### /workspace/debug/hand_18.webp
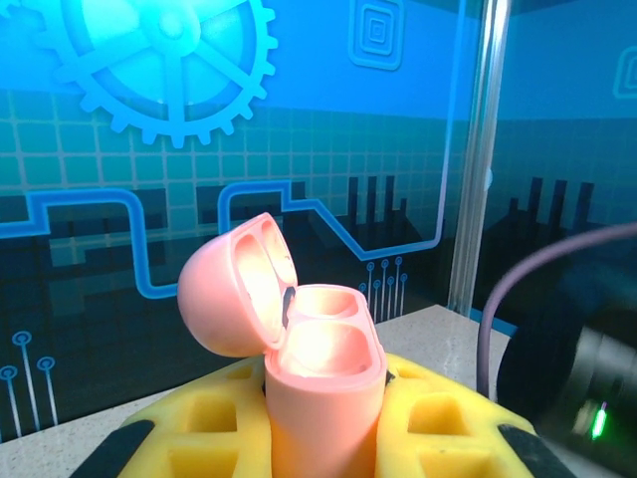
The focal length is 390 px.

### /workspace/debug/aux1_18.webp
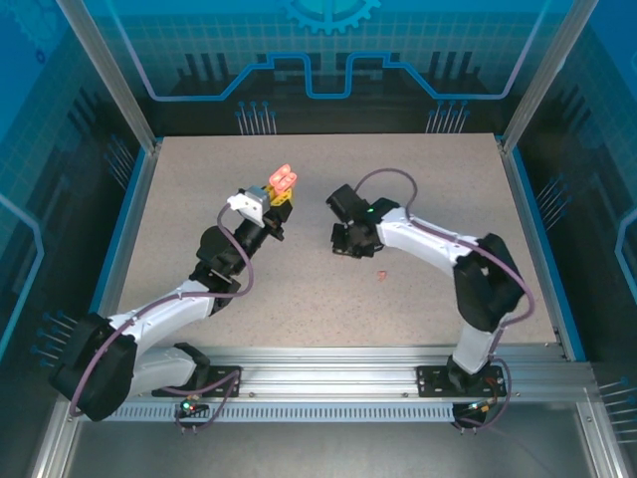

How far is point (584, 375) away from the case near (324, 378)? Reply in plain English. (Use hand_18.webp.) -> I get 4.5 inches.
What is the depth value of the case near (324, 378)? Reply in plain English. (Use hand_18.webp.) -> Close to 2.4 inches.
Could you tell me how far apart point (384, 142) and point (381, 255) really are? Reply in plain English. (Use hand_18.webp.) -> Roughly 8.3 inches in a straight line.
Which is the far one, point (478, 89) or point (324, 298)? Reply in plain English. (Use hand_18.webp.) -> I think point (478, 89).
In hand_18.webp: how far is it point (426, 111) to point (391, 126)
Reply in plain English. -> Best guess: 3.7 inches.
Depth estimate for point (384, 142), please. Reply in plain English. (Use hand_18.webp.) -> It's 27.4 inches away.
